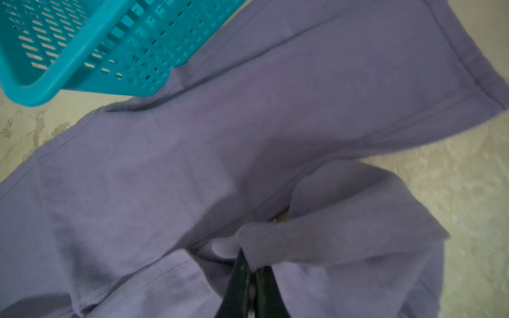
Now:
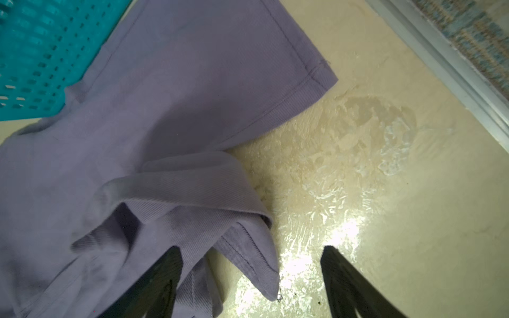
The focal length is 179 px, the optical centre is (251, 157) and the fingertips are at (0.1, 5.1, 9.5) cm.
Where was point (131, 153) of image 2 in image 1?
[236, 149]
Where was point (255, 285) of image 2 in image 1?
out of view
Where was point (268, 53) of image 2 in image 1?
[426, 60]
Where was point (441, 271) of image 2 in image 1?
out of view
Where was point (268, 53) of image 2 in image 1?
[427, 61]
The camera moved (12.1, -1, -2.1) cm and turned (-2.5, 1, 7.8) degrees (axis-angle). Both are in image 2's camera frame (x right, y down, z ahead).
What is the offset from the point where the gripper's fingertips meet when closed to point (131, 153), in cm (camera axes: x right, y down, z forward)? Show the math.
Same point in image 1: (236, 149)
Lens distortion: small
With the camera's turn undone = (236, 149) rotated by (2.5, -1, -7.8) degrees = (231, 143)
Disparity in x = 231 - 131 = 100 px
Pixels from centre = 231 - 251 = -20 px
Depth = (focal length * move right - pixels from centre * move ahead) / disparity = (179 * 12.1 - (-20) * (-2.1)) / 100 = (2165.9 - 42) / 100 = 2123.9 / 100 = 21.2 cm
Right of the camera = (x - centre x) * depth / focal length = (131 - 251) * 21.2 / 179 = -14.2 cm
Down from the camera = (y - centre y) * depth / focal length = (153 - 157) * 21.2 / 179 = -0.5 cm
Offset = (right, down, depth) - fingertips = (-14.2, -0.5, 21.2) - (0.1, 5.1, 9.5) = (-14.3, -5.6, 11.7) cm
If I closed now, would that point be between the fingertips? no
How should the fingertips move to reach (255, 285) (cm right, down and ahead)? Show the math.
Same point in image 1: out of view, so can't triangulate
Depth by eye ≈ 18.5 cm
Right of the camera ≈ 0.4 cm
Down from the camera ≈ 12.4 cm
Offset = (right, down, depth) - fingertips = (0.4, 12.4, 18.5) - (0.1, 5.1, 9.5) = (0.3, 7.3, 9.0) cm
If I closed now, would that point be between the fingertips? no
